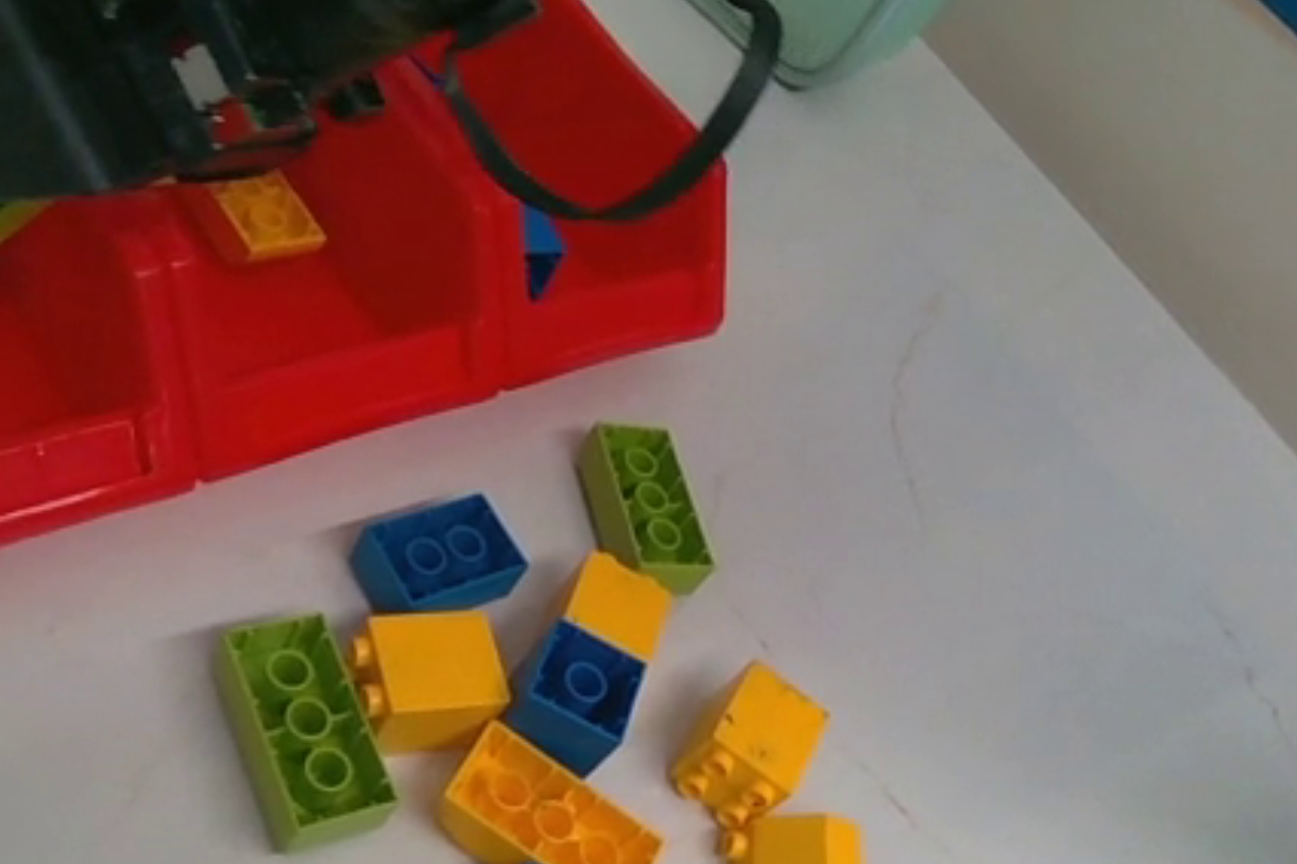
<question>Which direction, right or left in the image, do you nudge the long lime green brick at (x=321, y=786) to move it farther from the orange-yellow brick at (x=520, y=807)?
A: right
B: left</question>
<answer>B</answer>
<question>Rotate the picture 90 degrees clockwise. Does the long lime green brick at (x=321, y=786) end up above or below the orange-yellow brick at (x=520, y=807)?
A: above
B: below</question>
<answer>A</answer>
